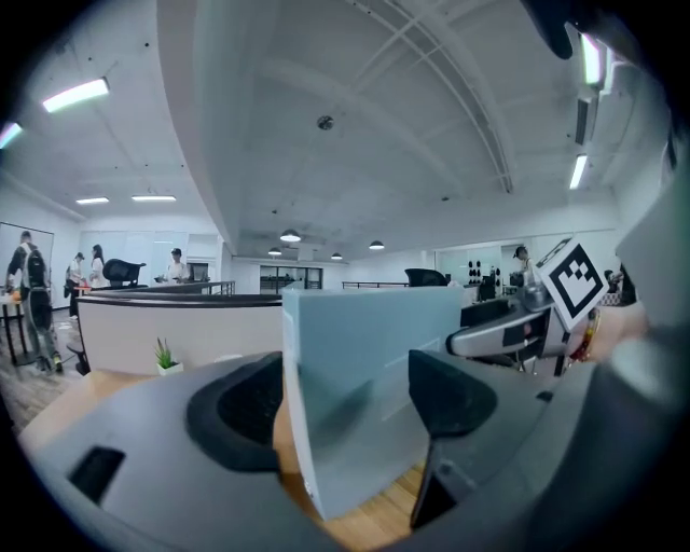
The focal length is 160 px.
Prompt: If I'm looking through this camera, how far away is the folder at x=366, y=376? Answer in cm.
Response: 11.2 cm

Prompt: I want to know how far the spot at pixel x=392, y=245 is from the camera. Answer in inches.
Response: 224.4 in

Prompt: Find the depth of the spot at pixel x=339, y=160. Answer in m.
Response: 2.786 m

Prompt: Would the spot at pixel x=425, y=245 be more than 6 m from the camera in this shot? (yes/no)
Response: no

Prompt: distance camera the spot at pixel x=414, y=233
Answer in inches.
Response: 200.0 in

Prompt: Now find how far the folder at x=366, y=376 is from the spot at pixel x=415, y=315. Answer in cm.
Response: 7.3 cm

